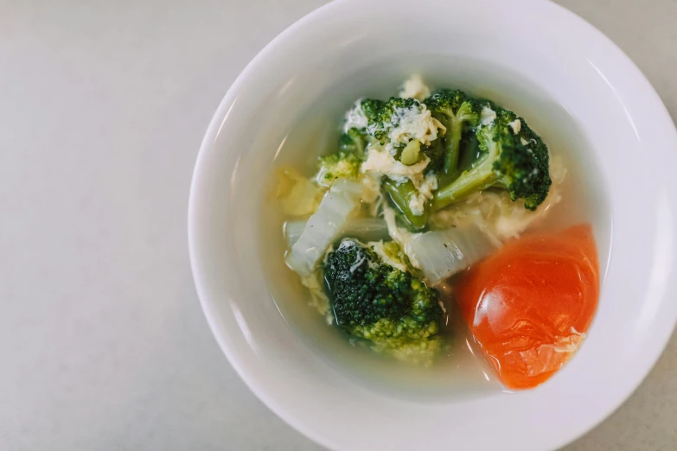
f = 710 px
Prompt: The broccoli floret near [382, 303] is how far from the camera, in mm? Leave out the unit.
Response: 187

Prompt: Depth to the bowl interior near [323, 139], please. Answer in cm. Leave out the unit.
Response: 21.0

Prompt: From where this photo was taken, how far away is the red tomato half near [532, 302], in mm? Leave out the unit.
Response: 193

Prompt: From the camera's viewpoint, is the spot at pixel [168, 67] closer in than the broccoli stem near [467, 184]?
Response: Nope

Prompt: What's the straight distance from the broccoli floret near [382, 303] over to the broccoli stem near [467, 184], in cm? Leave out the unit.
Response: 3.9

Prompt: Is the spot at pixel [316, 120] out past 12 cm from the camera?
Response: Yep

